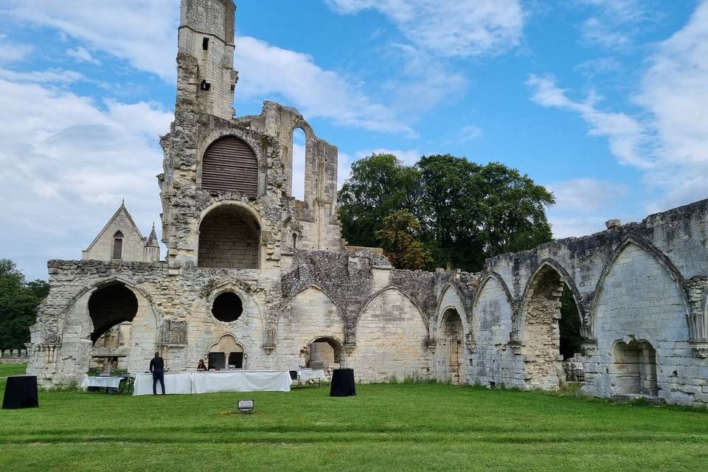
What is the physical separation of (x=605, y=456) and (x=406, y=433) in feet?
9.36

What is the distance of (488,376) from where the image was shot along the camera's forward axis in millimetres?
18266

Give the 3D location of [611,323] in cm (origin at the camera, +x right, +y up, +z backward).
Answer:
(613, -208, -1405)

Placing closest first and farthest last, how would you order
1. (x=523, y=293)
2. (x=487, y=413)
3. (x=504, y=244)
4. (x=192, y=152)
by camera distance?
(x=487, y=413)
(x=523, y=293)
(x=192, y=152)
(x=504, y=244)

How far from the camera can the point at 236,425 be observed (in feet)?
30.8

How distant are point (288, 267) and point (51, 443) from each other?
12.1 meters

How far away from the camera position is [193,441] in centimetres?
842

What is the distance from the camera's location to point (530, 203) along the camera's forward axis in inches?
1475

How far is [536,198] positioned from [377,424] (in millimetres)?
31159

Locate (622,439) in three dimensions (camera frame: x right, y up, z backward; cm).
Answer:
(392, -297, -862)

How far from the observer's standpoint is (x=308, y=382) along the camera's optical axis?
59.8ft

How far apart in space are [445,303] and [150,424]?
515 inches

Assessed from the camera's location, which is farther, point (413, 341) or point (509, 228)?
point (509, 228)

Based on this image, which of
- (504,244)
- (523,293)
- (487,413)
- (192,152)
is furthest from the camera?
(504,244)

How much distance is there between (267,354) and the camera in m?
19.1

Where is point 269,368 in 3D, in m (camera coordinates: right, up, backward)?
(-2.74, -4.29, -19.09)

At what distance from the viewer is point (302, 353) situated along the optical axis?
64.2 ft

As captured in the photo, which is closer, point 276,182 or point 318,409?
point 318,409

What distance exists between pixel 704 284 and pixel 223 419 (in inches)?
380

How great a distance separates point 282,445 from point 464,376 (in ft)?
42.4

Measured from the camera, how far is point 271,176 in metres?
21.2

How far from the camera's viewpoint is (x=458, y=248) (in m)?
39.5

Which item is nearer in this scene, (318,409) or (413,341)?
(318,409)
